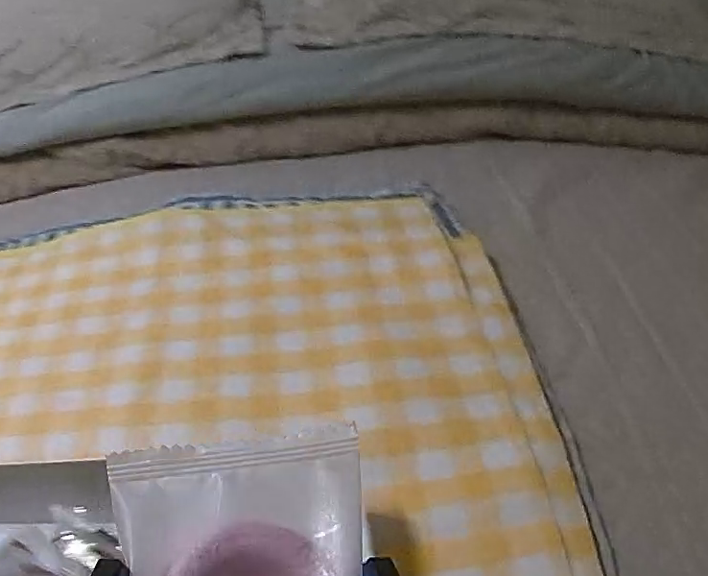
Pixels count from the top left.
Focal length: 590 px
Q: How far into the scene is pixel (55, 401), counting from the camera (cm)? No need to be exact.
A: around 36 centimetres
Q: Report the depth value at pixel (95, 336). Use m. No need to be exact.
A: around 0.41 metres
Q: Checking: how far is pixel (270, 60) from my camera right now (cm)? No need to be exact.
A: around 69 centimetres
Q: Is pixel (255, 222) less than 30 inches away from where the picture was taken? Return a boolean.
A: true
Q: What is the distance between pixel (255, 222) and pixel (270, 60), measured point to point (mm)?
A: around 283 millimetres
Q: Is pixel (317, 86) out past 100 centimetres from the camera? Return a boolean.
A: false
